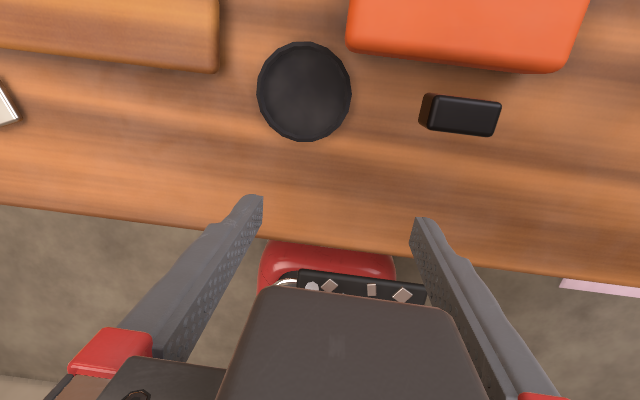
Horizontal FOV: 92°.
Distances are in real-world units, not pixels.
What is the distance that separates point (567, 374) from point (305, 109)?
1.730 m

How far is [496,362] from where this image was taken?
0.265 feet

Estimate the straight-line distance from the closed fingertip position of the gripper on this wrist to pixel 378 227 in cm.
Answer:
10.6

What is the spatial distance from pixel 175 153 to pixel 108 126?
0.055 m

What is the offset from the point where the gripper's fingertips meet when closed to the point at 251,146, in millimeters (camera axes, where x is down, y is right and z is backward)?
(-53, -63, -77)

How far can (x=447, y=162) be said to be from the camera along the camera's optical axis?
0.241 metres

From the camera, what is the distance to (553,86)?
0.712 feet

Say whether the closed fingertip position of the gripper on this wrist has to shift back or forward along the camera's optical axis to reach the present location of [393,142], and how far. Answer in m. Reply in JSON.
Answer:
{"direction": "forward", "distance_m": 0.070}

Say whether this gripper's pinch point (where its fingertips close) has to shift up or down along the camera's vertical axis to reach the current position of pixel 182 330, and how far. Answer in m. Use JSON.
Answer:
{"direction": "down", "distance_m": 0.024}

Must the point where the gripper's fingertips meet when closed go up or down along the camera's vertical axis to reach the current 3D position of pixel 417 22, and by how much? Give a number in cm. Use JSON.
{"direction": "up", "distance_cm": 10.9}

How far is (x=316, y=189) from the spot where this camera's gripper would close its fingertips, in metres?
0.090

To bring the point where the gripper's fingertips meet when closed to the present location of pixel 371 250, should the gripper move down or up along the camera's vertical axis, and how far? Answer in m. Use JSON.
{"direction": "down", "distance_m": 0.034}

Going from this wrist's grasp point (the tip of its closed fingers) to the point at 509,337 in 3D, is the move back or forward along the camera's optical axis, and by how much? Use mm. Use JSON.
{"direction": "back", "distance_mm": 79}

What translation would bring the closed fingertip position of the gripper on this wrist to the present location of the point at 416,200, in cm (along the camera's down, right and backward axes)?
(-1.0, 7.0, -8.6)

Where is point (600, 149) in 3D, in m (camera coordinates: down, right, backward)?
(-0.038, 0.209, -0.231)

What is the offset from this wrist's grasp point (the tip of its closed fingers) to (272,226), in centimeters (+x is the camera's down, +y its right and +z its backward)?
(1.2, -5.1, -10.3)

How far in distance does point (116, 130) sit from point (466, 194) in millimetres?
284

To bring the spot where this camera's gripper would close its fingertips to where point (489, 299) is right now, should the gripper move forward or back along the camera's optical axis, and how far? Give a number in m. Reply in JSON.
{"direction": "back", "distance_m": 0.064}

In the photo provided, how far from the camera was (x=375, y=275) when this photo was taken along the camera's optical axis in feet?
3.027

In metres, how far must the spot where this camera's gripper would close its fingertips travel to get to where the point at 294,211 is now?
0.101
